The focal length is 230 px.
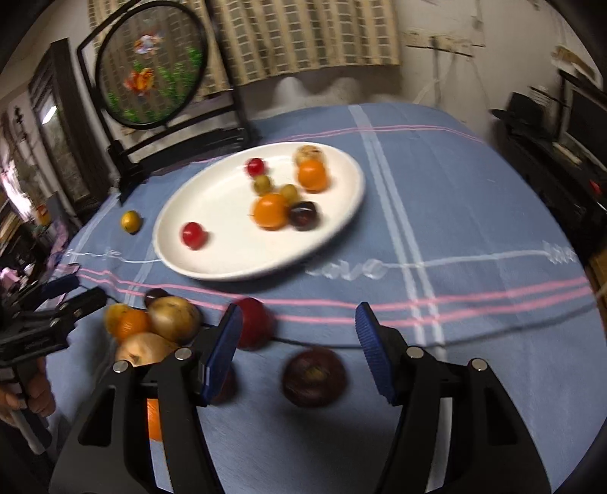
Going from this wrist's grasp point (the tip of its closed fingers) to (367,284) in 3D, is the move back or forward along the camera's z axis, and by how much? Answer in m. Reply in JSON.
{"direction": "forward", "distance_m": 0.052}

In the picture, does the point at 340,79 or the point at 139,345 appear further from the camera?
the point at 340,79

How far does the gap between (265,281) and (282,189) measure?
11.0cm

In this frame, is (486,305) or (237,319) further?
(486,305)

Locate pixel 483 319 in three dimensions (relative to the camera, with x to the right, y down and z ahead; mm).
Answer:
(134, 52, 126)

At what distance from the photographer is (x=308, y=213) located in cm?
22.0

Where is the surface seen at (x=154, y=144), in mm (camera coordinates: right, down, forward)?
(-871, -612, 1091)

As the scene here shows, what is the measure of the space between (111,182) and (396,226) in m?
1.719

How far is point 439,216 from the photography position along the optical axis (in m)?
0.206

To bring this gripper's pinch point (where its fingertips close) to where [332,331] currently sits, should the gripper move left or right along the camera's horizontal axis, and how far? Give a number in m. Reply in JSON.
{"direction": "right", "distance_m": 0.022}

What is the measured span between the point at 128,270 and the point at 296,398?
0.286 m

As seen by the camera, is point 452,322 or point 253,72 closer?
point 452,322

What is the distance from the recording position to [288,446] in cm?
11.0

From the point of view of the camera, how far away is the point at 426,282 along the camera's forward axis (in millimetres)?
164

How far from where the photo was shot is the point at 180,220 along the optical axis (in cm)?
28.6

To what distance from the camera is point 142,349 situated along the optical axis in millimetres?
112

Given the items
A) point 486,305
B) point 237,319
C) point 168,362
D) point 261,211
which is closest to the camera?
point 168,362

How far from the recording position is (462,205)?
0.206 m

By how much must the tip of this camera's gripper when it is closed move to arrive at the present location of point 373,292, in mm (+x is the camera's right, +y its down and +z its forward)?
(56, -2, 45)

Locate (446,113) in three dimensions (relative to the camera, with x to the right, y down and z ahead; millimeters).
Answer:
(361, -331, 422)

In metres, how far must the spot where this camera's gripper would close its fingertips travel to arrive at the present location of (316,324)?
0.044

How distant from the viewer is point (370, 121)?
385 mm

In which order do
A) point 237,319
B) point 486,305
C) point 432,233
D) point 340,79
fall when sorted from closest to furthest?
point 237,319
point 486,305
point 432,233
point 340,79

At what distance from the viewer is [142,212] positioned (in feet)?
1.187

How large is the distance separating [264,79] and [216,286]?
3.016 ft

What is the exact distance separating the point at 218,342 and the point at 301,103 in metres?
1.086

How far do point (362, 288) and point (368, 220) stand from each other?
0.262 feet
